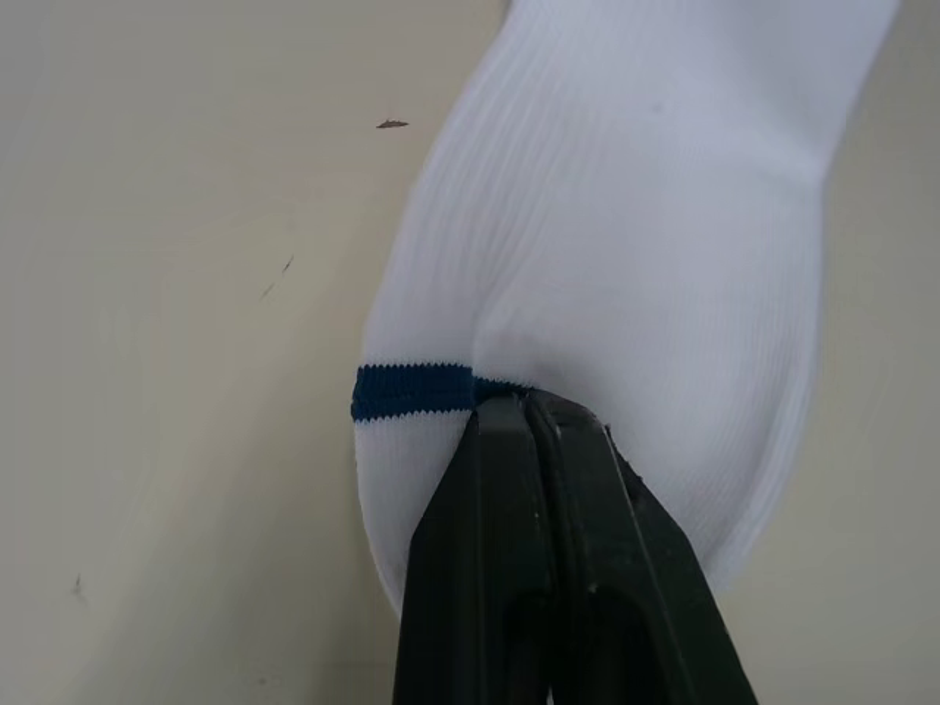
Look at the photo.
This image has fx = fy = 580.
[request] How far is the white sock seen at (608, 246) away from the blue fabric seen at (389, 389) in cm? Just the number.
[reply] 4.8
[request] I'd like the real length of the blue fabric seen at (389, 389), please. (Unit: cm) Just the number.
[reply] 2.6
